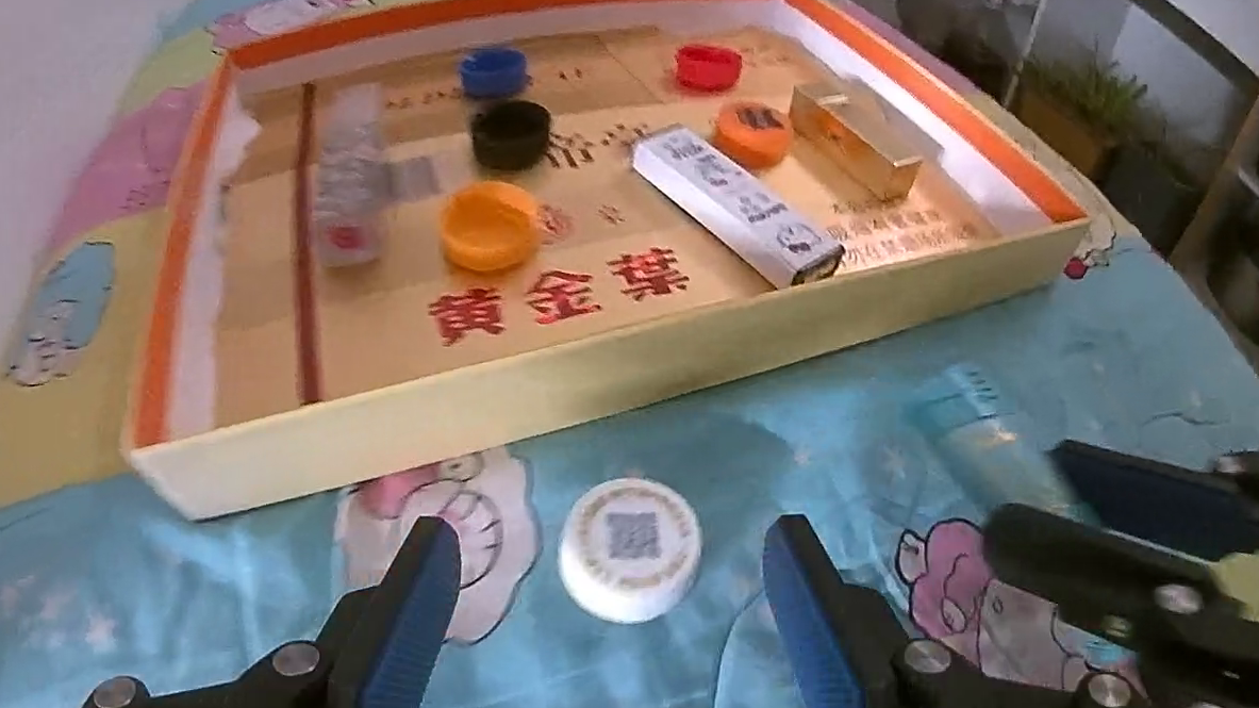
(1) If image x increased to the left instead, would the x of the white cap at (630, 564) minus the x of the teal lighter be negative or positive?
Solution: positive
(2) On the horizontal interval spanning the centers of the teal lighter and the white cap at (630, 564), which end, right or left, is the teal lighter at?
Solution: right
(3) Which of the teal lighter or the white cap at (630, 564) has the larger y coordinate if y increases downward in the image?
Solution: the white cap
